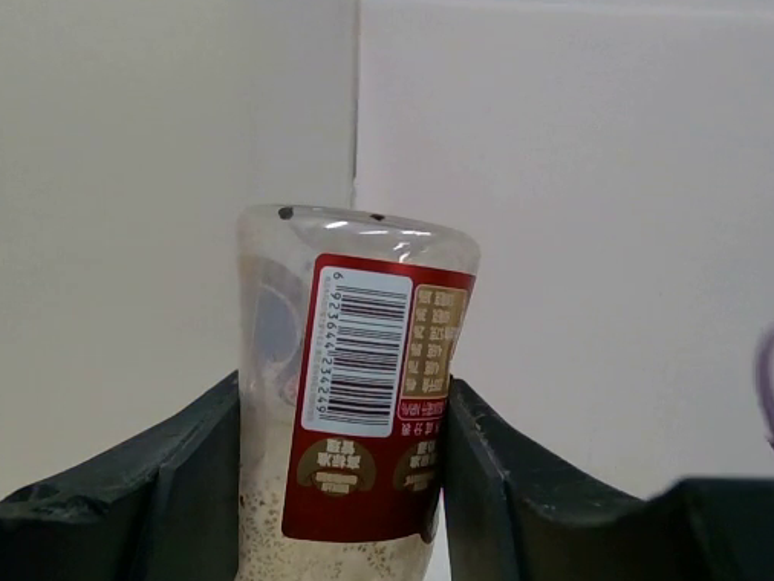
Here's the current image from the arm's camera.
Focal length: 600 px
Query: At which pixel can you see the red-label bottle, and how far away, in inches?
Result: column 360, row 366, 4 inches
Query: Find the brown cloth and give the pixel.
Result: The camera can't see the brown cloth from here.
